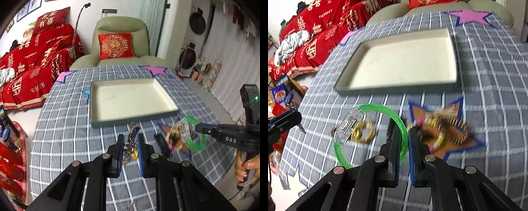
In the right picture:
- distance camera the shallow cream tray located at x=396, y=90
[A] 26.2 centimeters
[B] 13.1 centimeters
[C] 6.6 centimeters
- [A] 26.2 centimeters
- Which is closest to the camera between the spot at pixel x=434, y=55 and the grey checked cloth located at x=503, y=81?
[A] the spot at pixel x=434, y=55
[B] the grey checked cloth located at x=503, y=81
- [B] the grey checked cloth located at x=503, y=81
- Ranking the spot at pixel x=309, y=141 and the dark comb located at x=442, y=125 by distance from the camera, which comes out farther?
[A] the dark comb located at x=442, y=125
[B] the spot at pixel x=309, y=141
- [B] the spot at pixel x=309, y=141
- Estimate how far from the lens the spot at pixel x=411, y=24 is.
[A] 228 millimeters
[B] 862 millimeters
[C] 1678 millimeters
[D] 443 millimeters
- [D] 443 millimeters
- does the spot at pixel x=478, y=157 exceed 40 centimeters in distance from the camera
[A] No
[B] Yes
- [A] No
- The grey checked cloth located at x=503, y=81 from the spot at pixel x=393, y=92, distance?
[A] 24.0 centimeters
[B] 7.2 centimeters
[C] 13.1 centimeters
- [A] 24.0 centimeters
